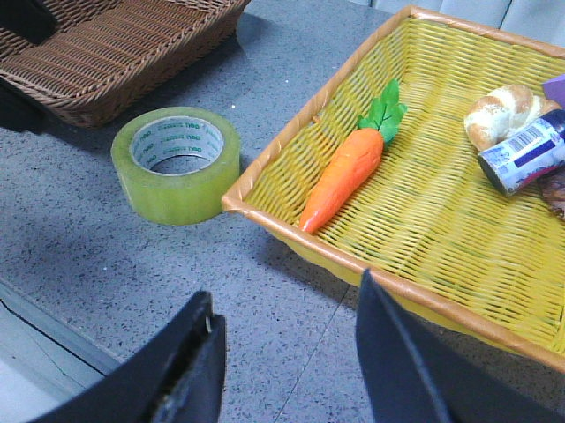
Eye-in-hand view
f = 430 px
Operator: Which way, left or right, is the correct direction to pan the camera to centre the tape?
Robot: Left
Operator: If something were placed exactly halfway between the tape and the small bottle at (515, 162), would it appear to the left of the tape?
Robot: No
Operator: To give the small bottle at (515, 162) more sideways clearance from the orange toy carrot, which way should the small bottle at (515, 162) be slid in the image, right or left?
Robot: Right
